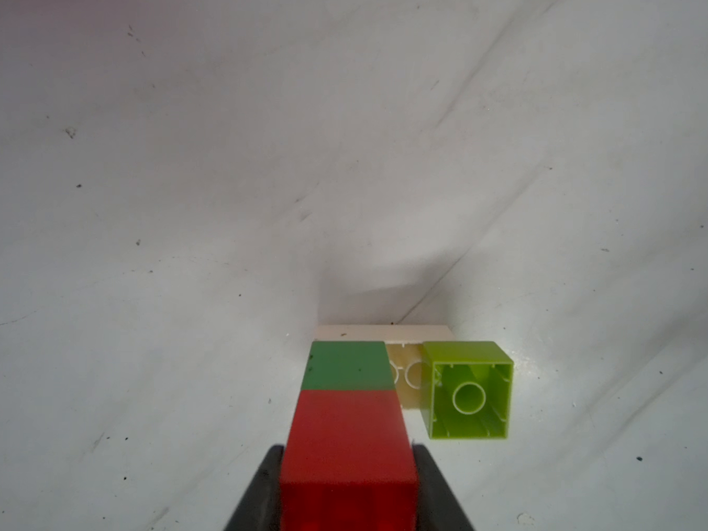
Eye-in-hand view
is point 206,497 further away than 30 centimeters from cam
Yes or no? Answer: no
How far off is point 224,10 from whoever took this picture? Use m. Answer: It's 0.144 meters away.
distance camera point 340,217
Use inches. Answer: Around 6.3 inches.
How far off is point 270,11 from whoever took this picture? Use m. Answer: I'd say 0.144 meters.
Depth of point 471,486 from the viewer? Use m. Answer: 0.191 meters from the camera.
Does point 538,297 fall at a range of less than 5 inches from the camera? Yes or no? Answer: no
